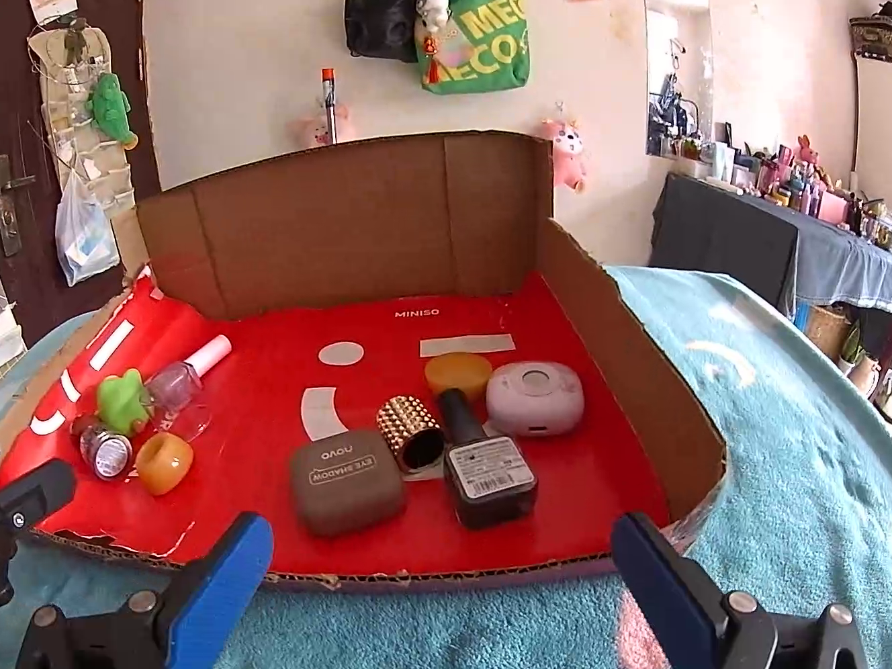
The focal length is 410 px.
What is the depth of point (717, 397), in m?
0.227
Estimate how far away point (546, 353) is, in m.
0.259
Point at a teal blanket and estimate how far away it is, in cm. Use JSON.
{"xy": [439, 655], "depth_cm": 12.6}
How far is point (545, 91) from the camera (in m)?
1.015
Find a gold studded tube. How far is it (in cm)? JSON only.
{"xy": [410, 432], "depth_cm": 18.1}
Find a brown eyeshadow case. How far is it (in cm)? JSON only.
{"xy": [347, 492], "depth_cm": 16.3}
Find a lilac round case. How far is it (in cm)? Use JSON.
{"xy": [534, 396], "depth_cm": 19.8}
